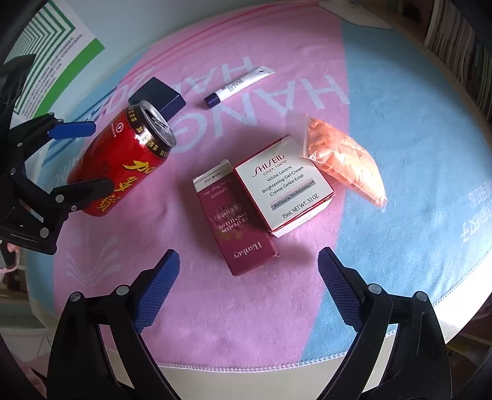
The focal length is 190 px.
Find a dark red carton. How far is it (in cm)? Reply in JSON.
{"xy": [236, 224], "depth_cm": 10.7}
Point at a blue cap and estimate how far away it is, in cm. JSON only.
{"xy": [212, 100], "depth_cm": 16.3}
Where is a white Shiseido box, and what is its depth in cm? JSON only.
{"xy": [282, 187], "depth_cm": 9.5}
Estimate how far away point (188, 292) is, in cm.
13.2
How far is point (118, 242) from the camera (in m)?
0.160
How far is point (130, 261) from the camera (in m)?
0.151
